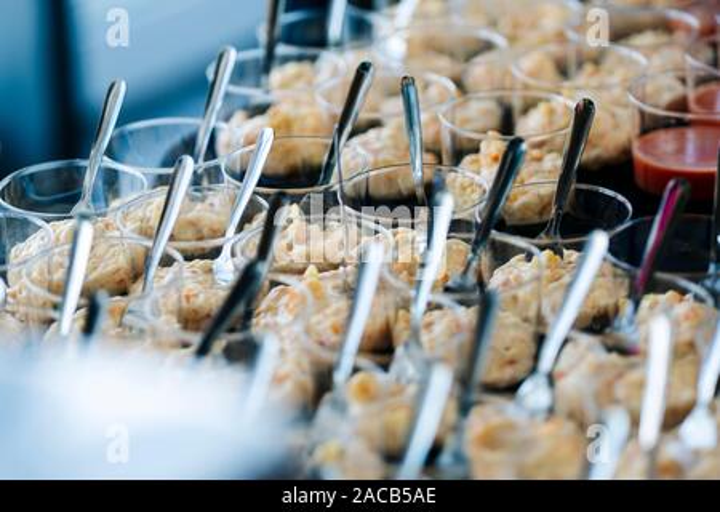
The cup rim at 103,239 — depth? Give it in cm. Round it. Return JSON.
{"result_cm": 87}
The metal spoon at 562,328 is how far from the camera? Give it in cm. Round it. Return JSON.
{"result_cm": 79}
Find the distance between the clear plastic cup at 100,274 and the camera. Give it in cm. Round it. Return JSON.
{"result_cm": 86}
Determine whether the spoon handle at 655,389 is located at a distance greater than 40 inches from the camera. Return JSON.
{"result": false}
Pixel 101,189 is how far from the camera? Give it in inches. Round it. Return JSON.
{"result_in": 39}
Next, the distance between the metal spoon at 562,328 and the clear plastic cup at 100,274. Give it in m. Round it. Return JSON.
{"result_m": 0.22}
